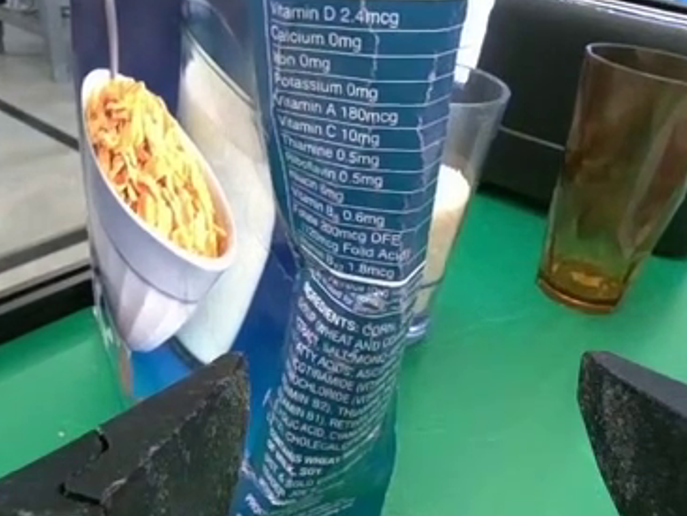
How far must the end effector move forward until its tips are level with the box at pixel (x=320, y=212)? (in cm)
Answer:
2.3 cm
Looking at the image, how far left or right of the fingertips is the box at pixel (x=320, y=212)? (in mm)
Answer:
left: 18 mm
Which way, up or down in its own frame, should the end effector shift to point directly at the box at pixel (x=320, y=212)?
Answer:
up
